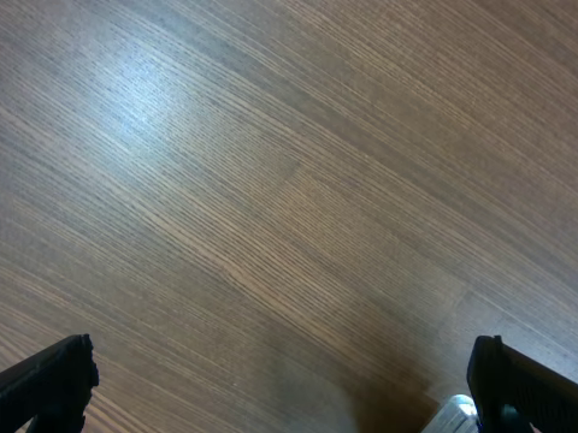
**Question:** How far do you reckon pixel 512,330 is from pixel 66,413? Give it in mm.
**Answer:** 324

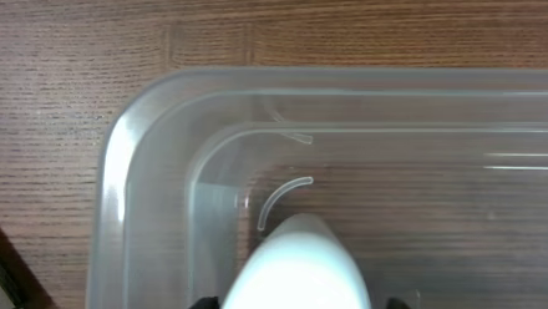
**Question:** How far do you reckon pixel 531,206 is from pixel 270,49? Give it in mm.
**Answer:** 131

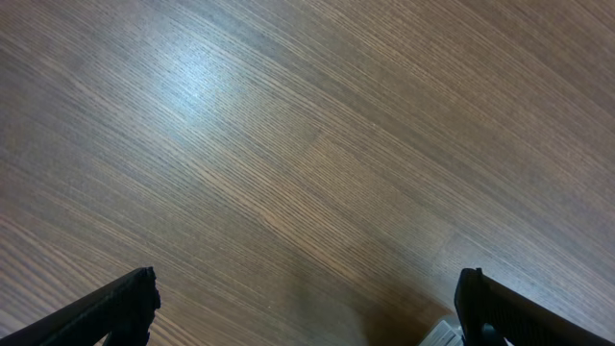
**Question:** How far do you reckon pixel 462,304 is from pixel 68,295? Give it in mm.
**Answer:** 324

